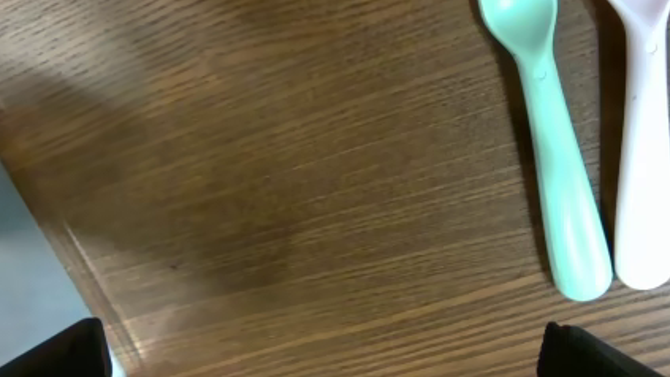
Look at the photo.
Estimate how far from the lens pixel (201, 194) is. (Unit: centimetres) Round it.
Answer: about 22 cm
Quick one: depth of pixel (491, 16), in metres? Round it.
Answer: about 0.17 m
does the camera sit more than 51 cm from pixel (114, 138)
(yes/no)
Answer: no
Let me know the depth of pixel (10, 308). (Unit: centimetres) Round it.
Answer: about 25 cm
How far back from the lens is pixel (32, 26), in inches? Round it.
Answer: about 8 in
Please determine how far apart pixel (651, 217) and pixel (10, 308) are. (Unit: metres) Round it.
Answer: about 0.28 m
